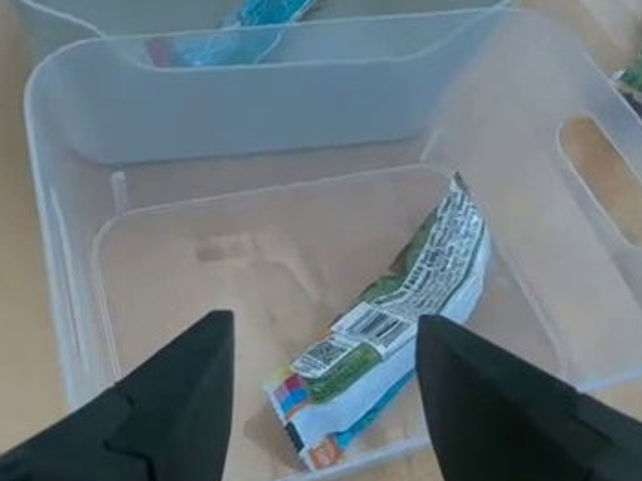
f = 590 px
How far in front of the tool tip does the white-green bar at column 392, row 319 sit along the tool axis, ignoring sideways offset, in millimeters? 86 millimeters.
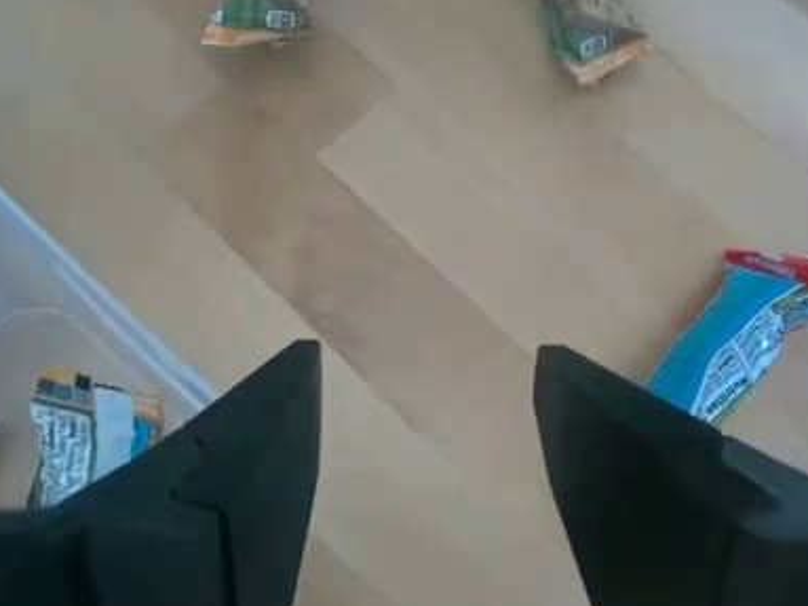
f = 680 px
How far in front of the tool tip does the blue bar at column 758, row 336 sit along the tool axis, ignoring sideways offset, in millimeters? 101 millimeters.
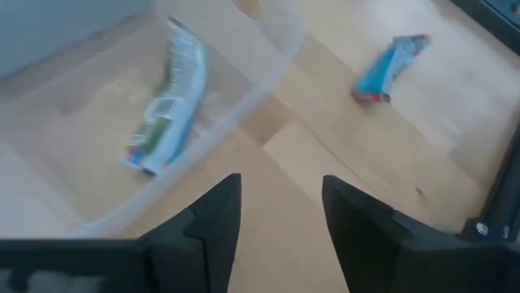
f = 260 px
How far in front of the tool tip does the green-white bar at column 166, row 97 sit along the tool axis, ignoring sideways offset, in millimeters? 91 millimeters.
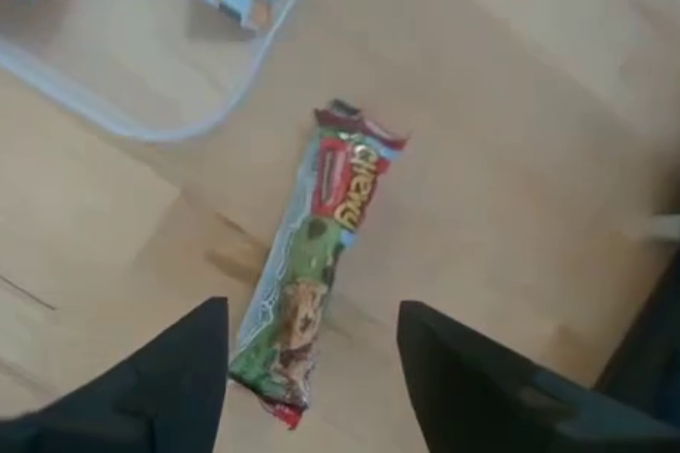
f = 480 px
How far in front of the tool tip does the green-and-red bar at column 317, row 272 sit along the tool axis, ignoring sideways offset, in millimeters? 58 millimeters.
